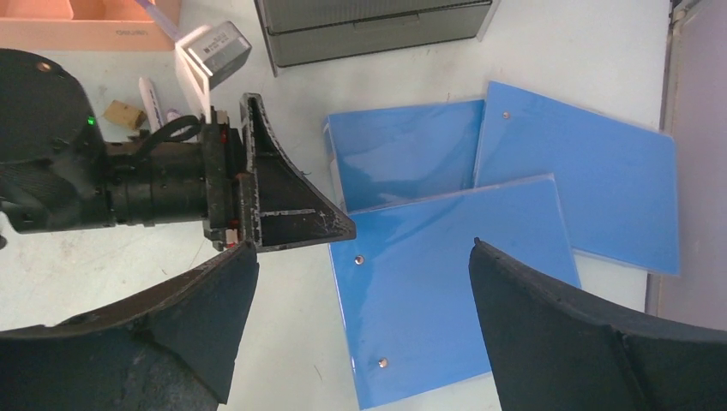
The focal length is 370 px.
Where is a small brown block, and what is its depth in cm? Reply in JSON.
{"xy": [122, 113], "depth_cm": 37.2}
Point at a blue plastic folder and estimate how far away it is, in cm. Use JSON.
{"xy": [405, 290], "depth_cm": 31.8}
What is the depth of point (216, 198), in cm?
22.2
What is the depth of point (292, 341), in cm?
32.9
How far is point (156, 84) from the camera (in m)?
0.399
